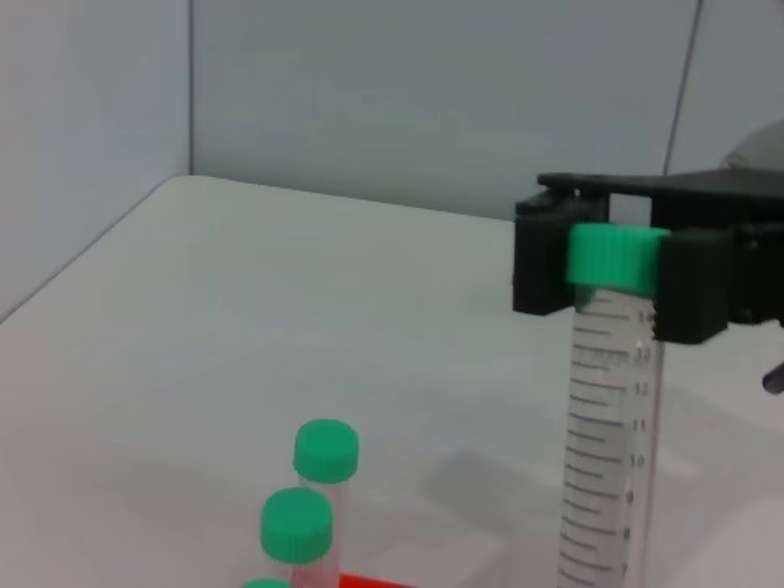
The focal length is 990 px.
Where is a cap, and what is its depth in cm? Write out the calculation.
Pixel: (327, 442)
Opposite edges: (326, 419), (326, 483)
Apparent span = 483 − 419 = 64 px
Physical span ≈ 2.1 cm
Distance = focal length × physical span ÷ apparent span = 990 × 2.1 ÷ 64 = 32.5 cm
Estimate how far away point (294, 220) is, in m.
0.756
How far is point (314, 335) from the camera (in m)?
0.602
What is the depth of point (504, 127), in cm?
77.6
